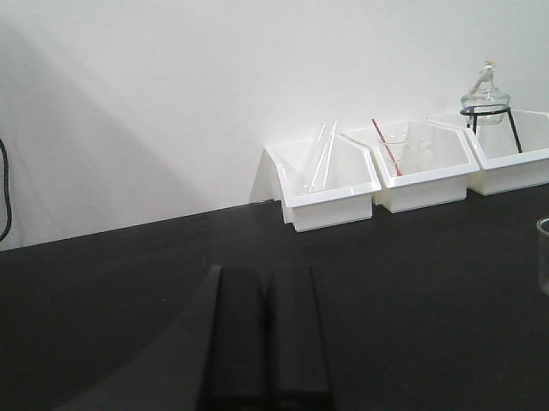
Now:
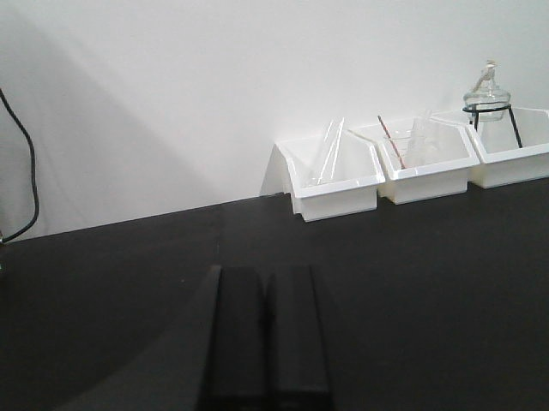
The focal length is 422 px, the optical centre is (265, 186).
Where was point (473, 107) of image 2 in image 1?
[471, 110]
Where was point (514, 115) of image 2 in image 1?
[513, 118]
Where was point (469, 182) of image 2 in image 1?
[468, 189]
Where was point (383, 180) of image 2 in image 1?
[378, 187]
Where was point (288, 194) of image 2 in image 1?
[279, 202]
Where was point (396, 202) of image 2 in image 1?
[392, 210]
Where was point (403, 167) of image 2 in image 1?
[399, 173]
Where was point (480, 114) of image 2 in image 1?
[479, 117]
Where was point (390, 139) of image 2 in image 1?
[385, 143]
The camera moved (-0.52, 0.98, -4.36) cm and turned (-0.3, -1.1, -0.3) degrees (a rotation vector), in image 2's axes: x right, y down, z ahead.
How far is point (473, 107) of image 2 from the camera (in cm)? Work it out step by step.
Match in image 1: (471, 110)
Lens distortion: small
Corrected for the turn = (471, 110) rotated by (0.3, 1.1, 0.3) degrees = (482, 108)
Shift in x = 482 - 473 = 9 px, too small to triangulate
Depth by eye ≈ 78.7 cm
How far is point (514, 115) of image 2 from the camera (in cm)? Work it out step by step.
Match in image 1: (513, 118)
Lens distortion: small
Corrected for the turn = (513, 118) rotated by (0.3, 1.1, 0.3) degrees = (525, 116)
Shift in x = 525 - 514 = 11 px
Pixels from centre = 525 - 265 = 260 px
Depth = (focal length * move right - pixels from centre * move ahead) / shift = (422 * (-0.52) - 260 * (-4.36)) / 11 = (-219.44 - (-1133.6)) / 11 = 914.16 / 11 = 83.1 cm
